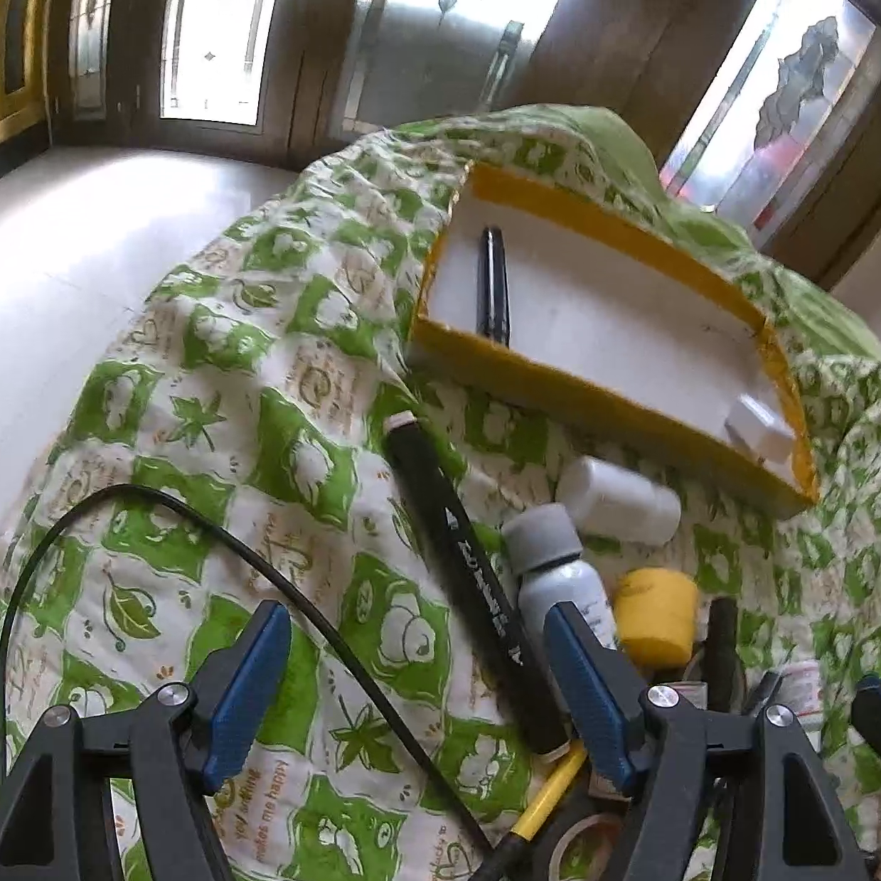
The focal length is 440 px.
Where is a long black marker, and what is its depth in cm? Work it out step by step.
Position in the image: (460, 569)
Edge pixels: (448, 597), (495, 575)
Apparent size = sqrt((495 - 448)^2 + (597 - 575)^2) = 52 px
True size: about 1.9 cm
Distance from the camera = focal length * true size / apparent size = 440 * 1.9 / 52 = 16.1 cm
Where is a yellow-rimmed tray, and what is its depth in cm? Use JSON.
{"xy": [608, 397], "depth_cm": 18.2}
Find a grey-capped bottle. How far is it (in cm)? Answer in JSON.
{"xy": [556, 569], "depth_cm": 15.6}
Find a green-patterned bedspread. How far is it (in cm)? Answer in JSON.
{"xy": [196, 441], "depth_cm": 14.7}
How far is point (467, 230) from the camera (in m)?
0.260
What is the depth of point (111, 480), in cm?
13.7
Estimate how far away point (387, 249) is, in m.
0.223
